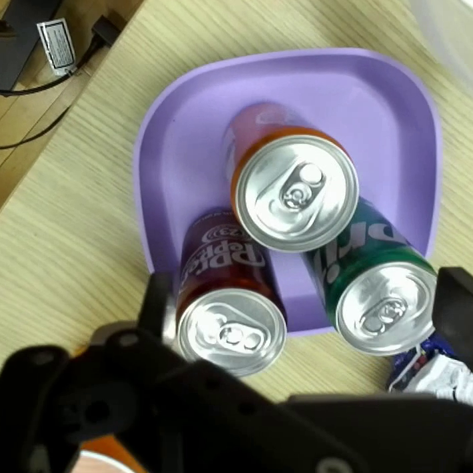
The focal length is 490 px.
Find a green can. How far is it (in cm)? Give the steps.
Location: (376, 275)
Endpoints: (333, 325), (414, 249)
Size in pixels = sqrt((414 - 333)^2 + (325 - 249)^2) = 111 px
Actual size ≈ 5.3 cm
Distance from the camera = focal length * actual size / size in pixels = 490 * 5.3 / 111 = 23.4 cm
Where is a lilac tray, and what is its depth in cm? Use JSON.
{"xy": [352, 90], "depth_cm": 29.5}
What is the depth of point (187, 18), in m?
0.279
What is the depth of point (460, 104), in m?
0.303
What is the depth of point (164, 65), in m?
0.289
